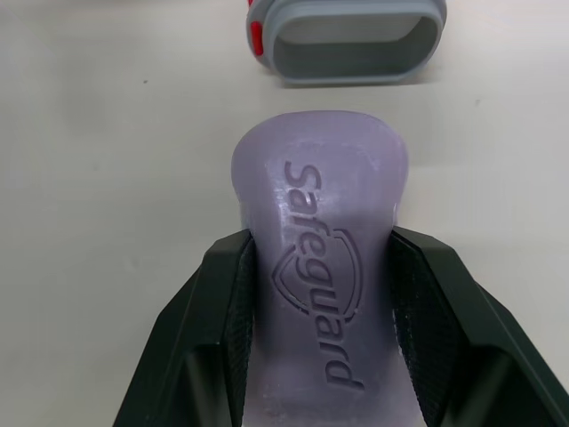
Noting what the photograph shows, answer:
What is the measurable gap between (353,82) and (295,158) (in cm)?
6.0

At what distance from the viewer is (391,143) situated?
0.096 metres

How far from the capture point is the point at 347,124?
9.2 centimetres

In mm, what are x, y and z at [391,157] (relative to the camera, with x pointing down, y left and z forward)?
(-15, -28, 93)

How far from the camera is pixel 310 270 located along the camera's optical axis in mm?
82

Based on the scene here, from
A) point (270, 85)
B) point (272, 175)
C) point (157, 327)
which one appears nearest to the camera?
point (157, 327)

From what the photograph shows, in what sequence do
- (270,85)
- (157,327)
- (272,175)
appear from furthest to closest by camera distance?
(270,85), (272,175), (157,327)

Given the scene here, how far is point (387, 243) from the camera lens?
87 millimetres

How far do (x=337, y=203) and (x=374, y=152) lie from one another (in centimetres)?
1.8

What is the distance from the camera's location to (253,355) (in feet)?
0.276

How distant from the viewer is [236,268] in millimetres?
71

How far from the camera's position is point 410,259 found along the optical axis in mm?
74

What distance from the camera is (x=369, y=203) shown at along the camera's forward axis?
86 millimetres

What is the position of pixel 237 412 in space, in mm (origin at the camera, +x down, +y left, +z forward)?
(38, 9, 67)

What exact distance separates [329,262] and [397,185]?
0.102 feet

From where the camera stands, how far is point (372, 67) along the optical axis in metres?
0.126

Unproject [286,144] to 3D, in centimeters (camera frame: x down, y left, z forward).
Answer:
(-1.8, 0.0, 8.8)

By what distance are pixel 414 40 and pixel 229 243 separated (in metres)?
0.097

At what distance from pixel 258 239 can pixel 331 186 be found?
0.073ft

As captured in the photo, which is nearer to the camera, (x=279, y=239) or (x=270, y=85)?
(x=279, y=239)

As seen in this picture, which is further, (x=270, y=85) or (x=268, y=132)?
(x=270, y=85)

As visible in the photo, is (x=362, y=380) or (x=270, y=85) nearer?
(x=362, y=380)
